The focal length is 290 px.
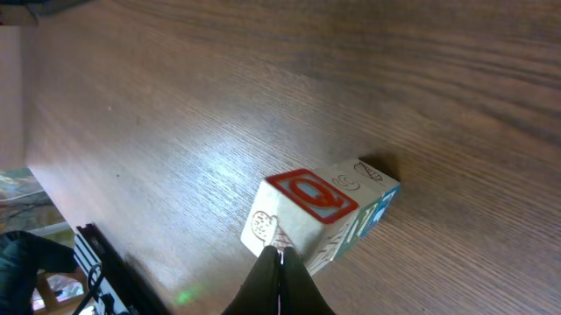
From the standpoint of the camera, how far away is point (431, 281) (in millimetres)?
157

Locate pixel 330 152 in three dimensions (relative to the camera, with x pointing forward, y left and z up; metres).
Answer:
(0.187, -0.035, 0.002)

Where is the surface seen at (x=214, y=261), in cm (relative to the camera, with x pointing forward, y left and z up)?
(26.9, 6.0, -9.9)

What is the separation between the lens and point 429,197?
15.4 centimetres

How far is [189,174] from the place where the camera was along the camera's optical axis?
278mm

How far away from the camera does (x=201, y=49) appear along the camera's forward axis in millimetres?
251

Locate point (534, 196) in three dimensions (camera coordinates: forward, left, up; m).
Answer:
(0.128, -0.117, -0.018)

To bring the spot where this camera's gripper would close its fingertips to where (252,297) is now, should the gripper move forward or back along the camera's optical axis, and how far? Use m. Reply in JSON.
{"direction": "back", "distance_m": 0.034}

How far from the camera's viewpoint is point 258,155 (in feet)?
0.734

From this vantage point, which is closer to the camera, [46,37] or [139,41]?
[139,41]

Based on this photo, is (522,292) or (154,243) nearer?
(522,292)

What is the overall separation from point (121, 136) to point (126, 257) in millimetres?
162

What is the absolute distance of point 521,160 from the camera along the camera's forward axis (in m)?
0.129

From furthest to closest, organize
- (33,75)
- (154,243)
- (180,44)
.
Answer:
(33,75), (154,243), (180,44)

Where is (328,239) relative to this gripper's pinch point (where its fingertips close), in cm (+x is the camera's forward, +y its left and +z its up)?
(0.2, -1.7, 0.6)

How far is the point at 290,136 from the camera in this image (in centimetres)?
20.4

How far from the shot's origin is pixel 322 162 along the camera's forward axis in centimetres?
19.1

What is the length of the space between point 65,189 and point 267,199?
1.792 feet

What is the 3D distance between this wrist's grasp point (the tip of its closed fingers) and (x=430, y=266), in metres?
0.109

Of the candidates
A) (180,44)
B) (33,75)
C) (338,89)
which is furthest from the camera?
(33,75)

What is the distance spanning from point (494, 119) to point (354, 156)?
7.2 centimetres

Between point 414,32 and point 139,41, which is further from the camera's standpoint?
point 139,41

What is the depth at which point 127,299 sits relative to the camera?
1.129 feet

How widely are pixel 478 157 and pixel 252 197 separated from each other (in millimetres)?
154

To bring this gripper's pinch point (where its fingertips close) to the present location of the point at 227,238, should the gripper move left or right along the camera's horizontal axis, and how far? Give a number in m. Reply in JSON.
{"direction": "left", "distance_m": 0.045}

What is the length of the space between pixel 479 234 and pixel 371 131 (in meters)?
0.076

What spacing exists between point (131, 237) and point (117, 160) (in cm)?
10.2
